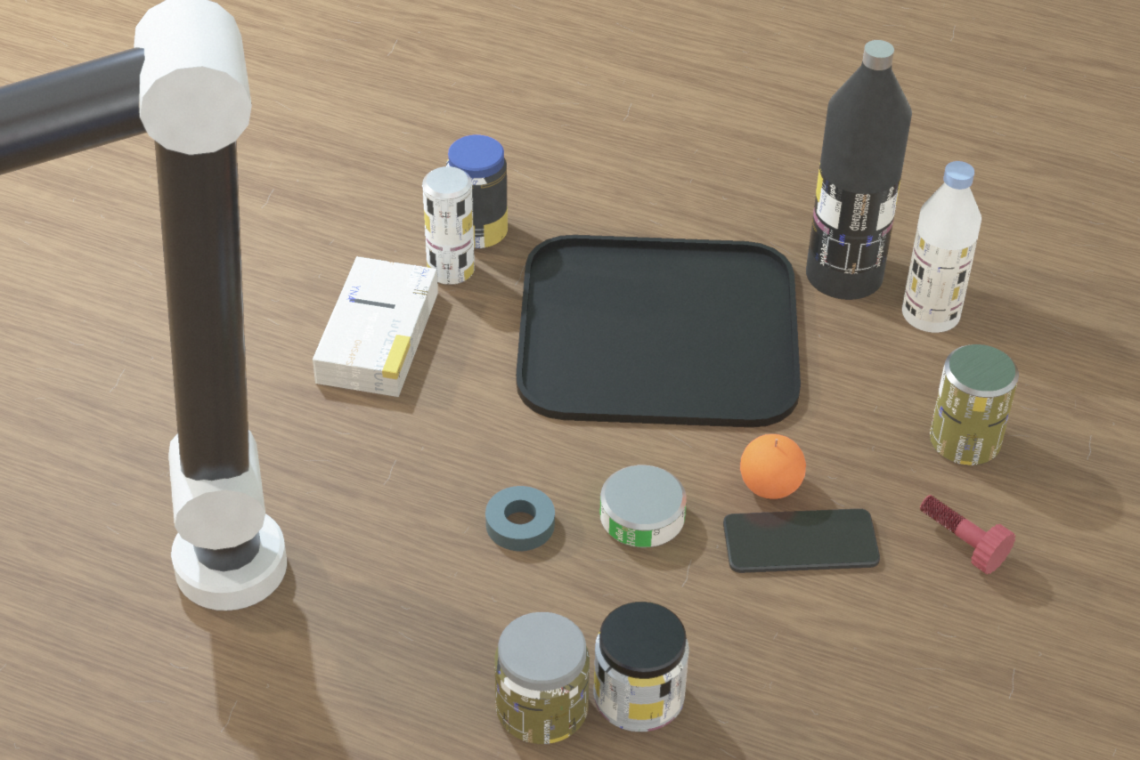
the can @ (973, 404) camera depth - 1.9 metres
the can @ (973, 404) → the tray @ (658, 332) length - 0.4 metres
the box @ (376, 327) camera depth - 2.1 metres
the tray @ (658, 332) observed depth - 2.1 metres
